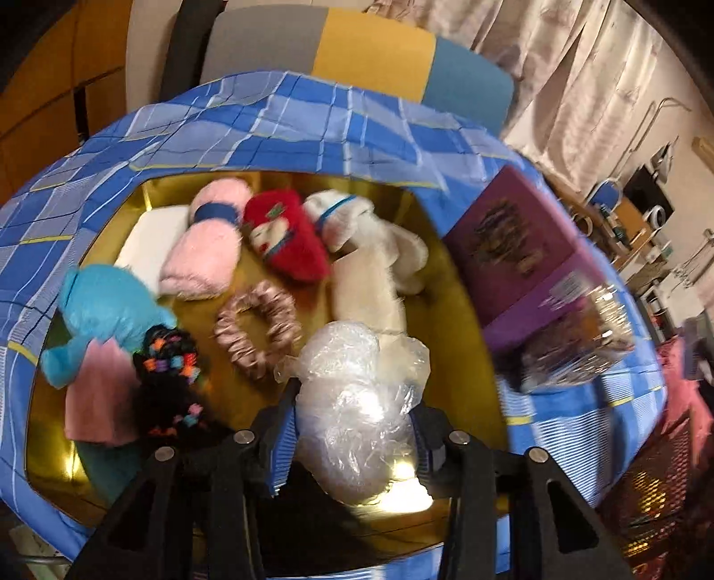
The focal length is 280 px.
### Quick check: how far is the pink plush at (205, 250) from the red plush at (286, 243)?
Best guess: 6.1cm.

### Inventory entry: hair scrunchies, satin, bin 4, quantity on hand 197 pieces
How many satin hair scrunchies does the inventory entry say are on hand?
197 pieces

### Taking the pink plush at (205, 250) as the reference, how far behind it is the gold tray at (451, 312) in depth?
Depth difference is 2.9cm.

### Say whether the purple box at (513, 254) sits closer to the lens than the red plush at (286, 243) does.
Yes

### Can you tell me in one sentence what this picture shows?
A black gripper reaches over a shiny gold tray of soft items, a scrunchie and crumpled clear plastic, set on a blue checked cloth.

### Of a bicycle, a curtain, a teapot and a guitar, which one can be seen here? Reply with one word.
Curtain

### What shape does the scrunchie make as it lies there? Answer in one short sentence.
It forms a ring with a hole in the middle.

